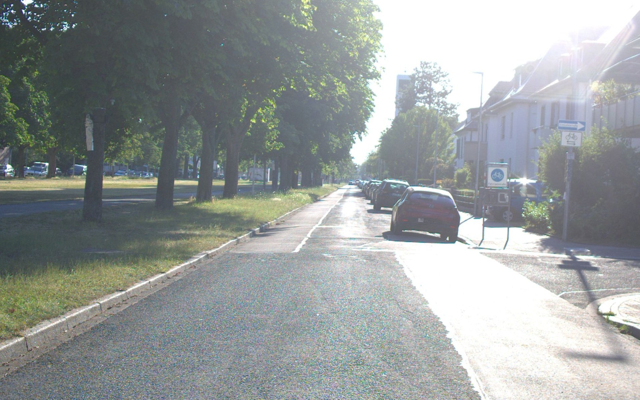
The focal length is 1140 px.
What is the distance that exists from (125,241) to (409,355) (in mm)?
13486

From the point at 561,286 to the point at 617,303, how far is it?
6.70 ft

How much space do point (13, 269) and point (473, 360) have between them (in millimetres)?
7234

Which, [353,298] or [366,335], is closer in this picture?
[366,335]

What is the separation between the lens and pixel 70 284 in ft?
46.7

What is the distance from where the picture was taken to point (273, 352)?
10.4m

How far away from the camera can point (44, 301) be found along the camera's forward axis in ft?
39.7

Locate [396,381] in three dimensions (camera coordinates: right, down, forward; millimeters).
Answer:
(601, 1426, 9031)

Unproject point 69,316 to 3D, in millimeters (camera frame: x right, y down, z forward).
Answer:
(-2528, 1164, 11525)

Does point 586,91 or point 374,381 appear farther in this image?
point 586,91

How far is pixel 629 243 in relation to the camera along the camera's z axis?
31091 mm

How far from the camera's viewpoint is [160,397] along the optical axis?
8.29 metres

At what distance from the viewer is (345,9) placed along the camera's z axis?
36.9 meters

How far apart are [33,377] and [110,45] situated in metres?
15.0

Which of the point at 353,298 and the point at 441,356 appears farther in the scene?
the point at 353,298

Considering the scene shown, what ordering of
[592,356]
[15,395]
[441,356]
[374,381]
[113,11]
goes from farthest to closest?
[113,11]
[592,356]
[441,356]
[374,381]
[15,395]

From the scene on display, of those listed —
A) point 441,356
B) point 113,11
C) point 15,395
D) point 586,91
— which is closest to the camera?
point 15,395

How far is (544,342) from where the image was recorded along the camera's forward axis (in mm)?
11830

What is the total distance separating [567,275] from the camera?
20.9 m

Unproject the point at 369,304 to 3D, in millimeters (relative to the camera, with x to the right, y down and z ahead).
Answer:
(612, 1288, 14265)

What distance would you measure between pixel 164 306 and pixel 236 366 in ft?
14.7

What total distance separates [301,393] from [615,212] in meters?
26.7

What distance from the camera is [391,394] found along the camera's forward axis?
27.8 ft
